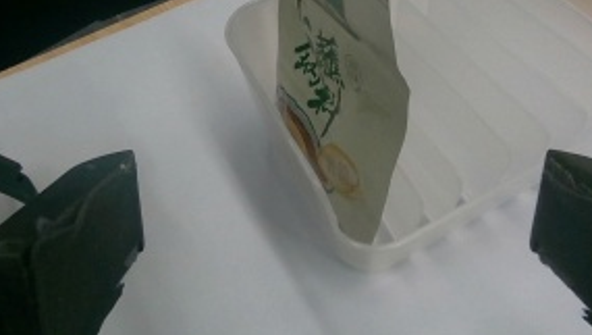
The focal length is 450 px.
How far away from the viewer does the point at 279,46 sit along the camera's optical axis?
233 millimetres

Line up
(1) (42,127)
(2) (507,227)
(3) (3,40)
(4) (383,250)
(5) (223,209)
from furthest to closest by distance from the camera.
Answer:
(3) (3,40) → (1) (42,127) → (5) (223,209) → (2) (507,227) → (4) (383,250)

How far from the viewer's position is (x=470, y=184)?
10.56 inches

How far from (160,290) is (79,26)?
3.801ft

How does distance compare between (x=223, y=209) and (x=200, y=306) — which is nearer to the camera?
(x=200, y=306)

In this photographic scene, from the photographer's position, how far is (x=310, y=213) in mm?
274

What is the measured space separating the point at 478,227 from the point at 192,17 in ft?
0.94

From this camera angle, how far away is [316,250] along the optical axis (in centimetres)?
26.1

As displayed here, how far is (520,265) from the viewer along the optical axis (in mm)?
244

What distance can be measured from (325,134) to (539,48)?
0.15 metres

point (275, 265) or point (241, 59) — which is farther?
point (275, 265)

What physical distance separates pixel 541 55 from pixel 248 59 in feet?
0.57

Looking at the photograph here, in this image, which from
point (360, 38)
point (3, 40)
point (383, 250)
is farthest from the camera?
point (3, 40)

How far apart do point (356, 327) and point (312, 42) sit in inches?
5.73

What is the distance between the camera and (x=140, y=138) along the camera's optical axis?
31.9 centimetres

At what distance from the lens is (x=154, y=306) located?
0.832ft

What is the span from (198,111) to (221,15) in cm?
10.7

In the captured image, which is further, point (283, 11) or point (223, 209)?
point (223, 209)

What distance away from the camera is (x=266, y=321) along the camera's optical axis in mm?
243

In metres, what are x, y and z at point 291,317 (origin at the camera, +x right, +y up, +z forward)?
(-0.002, -0.079, 0.243)

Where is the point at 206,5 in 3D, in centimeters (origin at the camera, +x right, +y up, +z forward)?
(-7.9, 14.4, 39.5)

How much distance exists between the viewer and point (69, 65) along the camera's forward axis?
0.37 meters

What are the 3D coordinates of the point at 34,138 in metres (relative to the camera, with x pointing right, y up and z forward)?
(-0.192, 0.021, 0.330)
